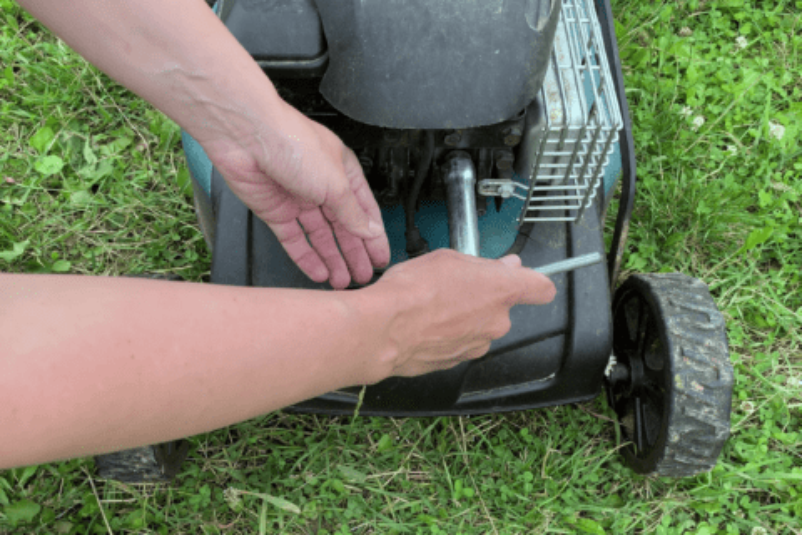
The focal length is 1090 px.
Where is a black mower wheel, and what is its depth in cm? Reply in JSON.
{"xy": [146, 455], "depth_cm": 97.1}
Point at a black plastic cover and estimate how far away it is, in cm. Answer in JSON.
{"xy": [480, 385], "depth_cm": 95.9}
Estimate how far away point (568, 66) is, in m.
0.886
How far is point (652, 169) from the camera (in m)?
1.242
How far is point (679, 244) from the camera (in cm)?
118.8
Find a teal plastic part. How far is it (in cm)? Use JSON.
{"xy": [426, 213], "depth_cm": 97.7}
